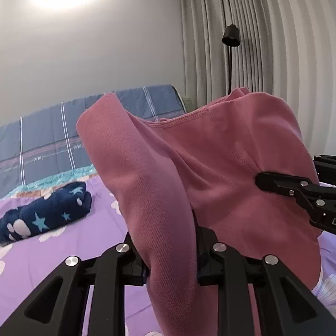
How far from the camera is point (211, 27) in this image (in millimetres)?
1070

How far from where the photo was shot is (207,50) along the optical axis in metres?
1.201

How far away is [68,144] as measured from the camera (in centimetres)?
85.9

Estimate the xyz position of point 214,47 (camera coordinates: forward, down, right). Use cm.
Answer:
(114.9, -101.7, 38.6)

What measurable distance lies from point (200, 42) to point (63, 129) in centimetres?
134.5

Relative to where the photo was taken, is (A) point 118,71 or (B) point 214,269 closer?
(B) point 214,269

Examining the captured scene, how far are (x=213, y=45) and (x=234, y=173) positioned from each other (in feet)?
4.819

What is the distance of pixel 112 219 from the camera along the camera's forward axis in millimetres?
396

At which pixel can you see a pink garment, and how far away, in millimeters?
[202, 169], 156 millimeters

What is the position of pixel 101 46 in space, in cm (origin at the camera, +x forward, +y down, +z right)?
(103.3, -95.4, -52.6)

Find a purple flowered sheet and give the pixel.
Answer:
(6,258)

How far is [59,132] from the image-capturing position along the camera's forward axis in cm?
85.2

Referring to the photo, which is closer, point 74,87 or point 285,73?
point 285,73

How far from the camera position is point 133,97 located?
1.148m

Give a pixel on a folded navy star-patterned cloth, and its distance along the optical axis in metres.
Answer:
[43, 211], 0.377 metres

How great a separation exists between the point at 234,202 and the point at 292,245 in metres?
0.078

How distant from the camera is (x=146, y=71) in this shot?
1313 millimetres

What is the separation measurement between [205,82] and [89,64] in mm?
1004

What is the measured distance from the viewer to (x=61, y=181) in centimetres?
73.6
